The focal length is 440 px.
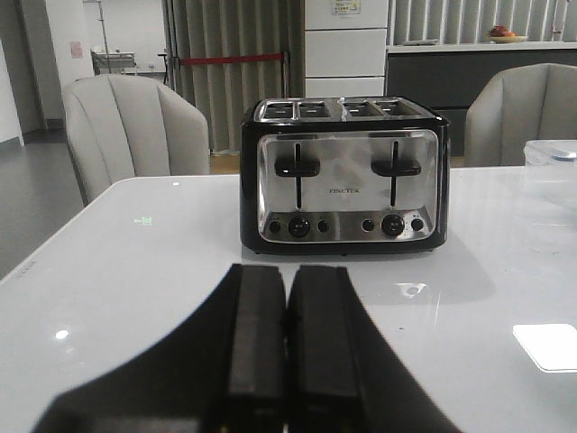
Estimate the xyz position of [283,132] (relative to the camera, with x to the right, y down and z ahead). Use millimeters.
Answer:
(-7, -74, 511)

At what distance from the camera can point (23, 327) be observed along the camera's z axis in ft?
1.461

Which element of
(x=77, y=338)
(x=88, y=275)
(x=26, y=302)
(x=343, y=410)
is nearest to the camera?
(x=343, y=410)

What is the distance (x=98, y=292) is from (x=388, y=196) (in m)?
0.354

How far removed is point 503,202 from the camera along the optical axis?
0.745 meters

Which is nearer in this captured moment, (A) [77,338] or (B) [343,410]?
(B) [343,410]

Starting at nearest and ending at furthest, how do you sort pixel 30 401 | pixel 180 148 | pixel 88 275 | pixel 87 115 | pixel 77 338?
pixel 30 401 < pixel 77 338 < pixel 88 275 < pixel 87 115 < pixel 180 148

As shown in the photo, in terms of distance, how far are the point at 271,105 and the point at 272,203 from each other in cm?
19.5

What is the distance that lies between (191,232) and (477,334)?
0.407 m

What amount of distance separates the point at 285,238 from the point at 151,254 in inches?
7.31

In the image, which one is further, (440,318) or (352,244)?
(352,244)

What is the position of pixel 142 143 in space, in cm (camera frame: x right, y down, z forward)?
(-50.3, -18.0, 152.6)

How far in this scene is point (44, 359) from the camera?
0.398 metres

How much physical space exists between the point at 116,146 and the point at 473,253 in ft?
3.937

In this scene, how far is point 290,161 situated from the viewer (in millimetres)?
522

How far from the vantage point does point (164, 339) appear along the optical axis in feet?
0.266

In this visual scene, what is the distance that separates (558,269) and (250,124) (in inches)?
15.96

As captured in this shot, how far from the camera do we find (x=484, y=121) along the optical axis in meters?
1.603

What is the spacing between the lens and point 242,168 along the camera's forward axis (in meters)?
0.538

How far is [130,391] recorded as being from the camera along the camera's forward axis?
65 millimetres

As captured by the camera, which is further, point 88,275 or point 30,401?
point 88,275

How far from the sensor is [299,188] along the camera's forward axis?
53.3 centimetres

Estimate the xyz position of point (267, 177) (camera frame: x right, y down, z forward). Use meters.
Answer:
(-0.026, -0.023, 0.528)
